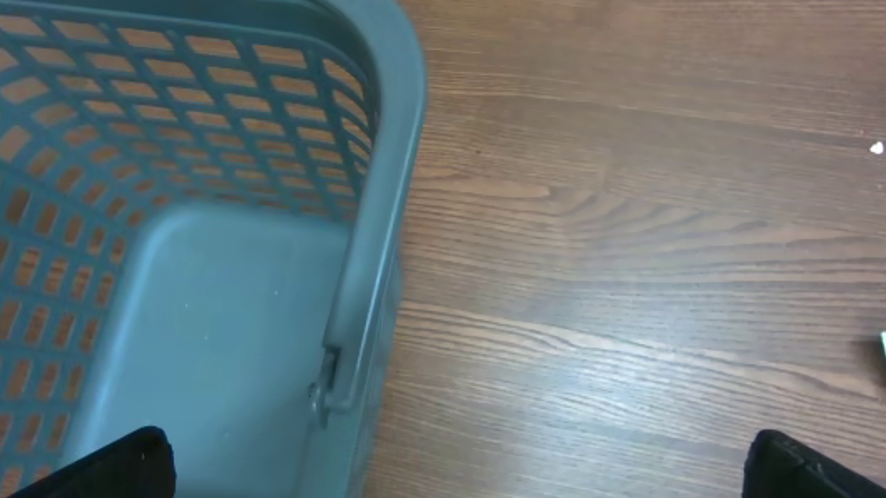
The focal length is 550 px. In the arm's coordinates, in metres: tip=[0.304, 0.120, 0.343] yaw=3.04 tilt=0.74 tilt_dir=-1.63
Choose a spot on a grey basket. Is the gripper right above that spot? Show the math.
Grey basket: pixel (169, 109)
Where the gripper would land: (470, 431)
Offset right in the picture: about -0.177 m
Offset up in the picture: about 0.185 m
Picture right, in the arm's axes = (cos(yaw), sin(yaw)) = (cos(3.04), sin(3.04)) = (-0.995, 0.101)
Picture up, in the arm's axes = (-sin(yaw), cos(yaw)) = (-0.101, -0.995)
Move = offset right * picture right + offset up * picture up = -0.177 * (-0.995, 0.101) + 0.185 * (-0.101, -0.995) = (0.157, -0.202) m
New position = tip + move = (0.304, 0.120) + (0.157, -0.202) = (0.461, -0.082) m
Distance to move = sqrt(0.157^2 + (-0.202)^2) = 0.256 m
Lined up (within 0.02 m)? 0.256 >= 0.02, so no
